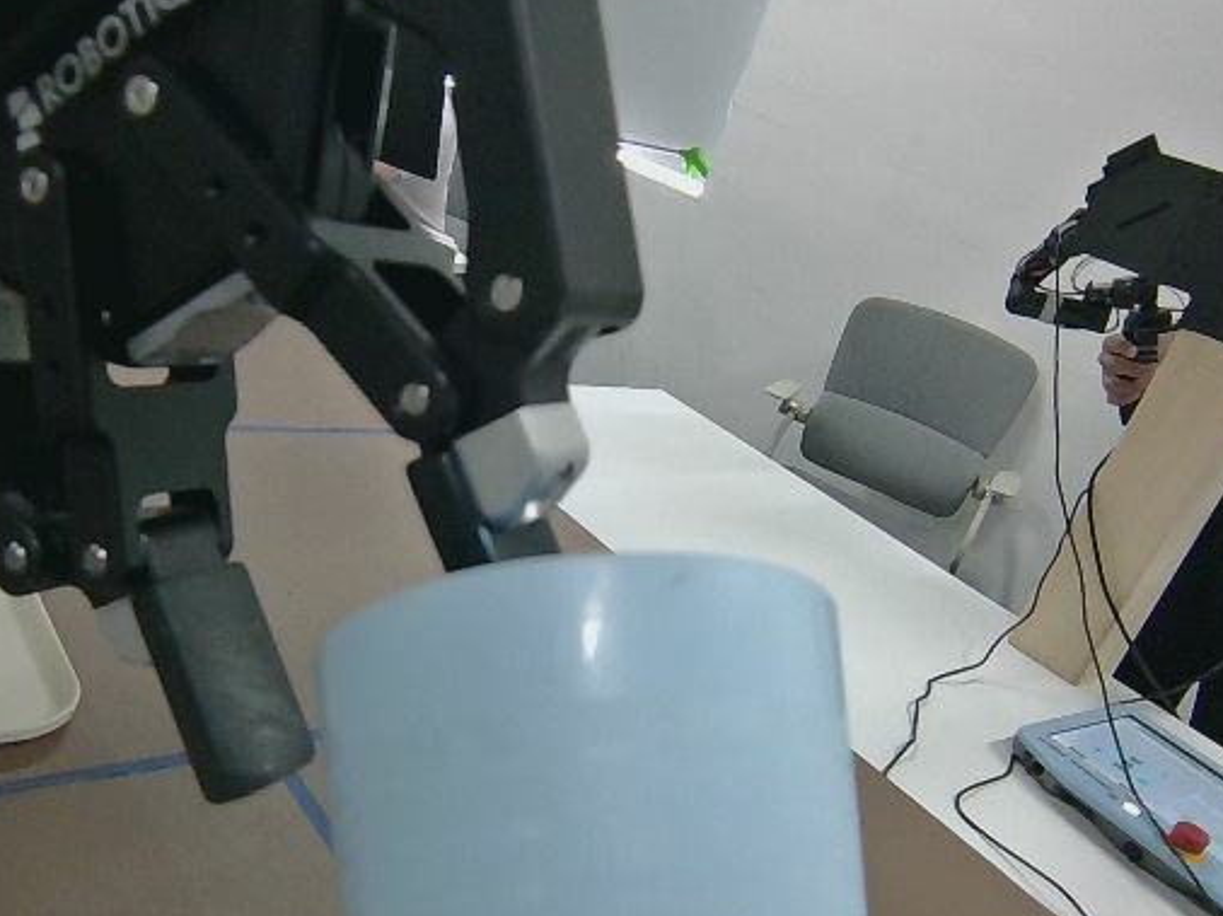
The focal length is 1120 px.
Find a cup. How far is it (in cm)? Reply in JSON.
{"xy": [593, 760], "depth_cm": 11.7}
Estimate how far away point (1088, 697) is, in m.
1.248
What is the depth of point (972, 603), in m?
1.407
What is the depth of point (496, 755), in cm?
11.9
